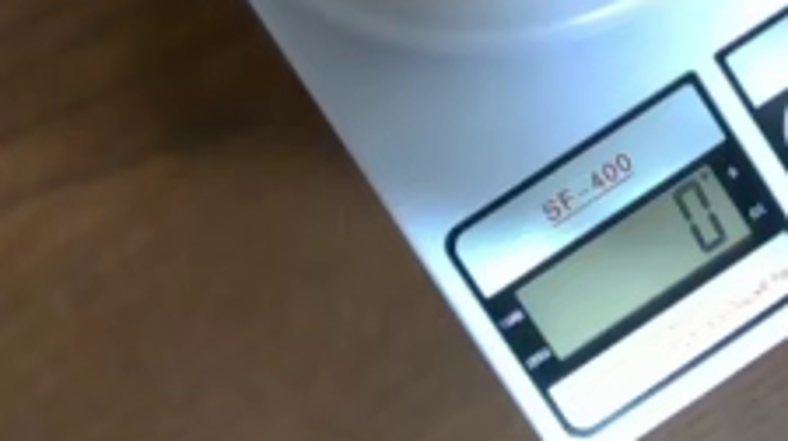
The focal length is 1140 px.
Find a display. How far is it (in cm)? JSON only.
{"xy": [684, 229], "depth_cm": 25.5}
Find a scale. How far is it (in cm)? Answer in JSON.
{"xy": [772, 85], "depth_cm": 25.5}
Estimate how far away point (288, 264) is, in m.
0.27
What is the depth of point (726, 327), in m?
0.26
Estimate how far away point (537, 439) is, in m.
0.27
